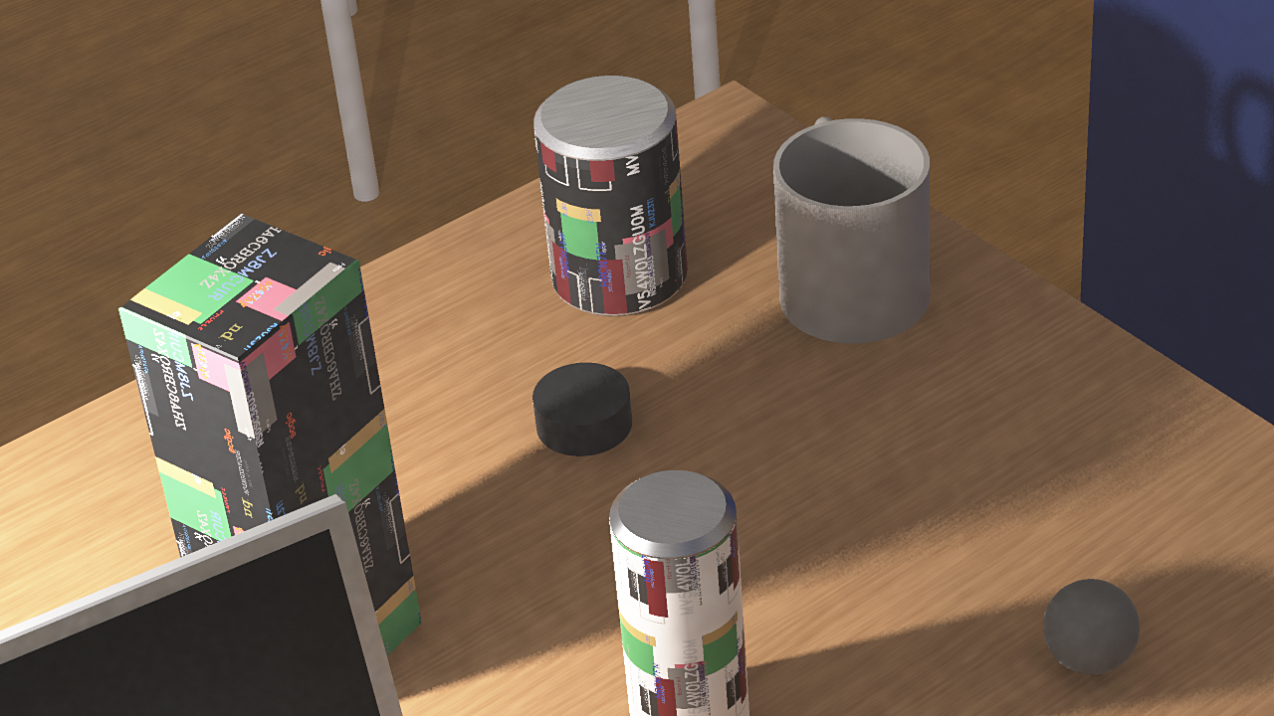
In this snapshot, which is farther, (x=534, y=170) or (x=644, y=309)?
(x=534, y=170)

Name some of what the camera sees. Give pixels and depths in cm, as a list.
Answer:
- mug (853, 248): 135.6 cm

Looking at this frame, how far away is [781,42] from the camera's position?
121.36 inches

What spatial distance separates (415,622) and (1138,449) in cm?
36.5

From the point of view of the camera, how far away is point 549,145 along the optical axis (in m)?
1.37

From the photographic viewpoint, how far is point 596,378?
135.6 cm

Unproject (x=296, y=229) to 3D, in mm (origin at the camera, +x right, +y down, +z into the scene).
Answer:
(-366, -138, 2869)

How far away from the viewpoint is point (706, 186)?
4.962 feet

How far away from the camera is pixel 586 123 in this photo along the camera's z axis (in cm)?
137.5

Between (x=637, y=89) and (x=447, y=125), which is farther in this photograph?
(x=447, y=125)

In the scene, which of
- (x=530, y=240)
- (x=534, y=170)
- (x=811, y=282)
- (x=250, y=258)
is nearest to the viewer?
(x=250, y=258)

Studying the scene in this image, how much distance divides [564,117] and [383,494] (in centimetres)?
27.2

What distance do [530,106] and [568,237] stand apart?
163.6cm

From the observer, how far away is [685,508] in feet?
3.64

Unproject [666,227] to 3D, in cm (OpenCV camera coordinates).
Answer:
(1.5, -6.9, 140.0)

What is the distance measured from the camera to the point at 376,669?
41.59 inches

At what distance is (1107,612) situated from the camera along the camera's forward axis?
117.8cm

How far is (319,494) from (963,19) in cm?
205.5
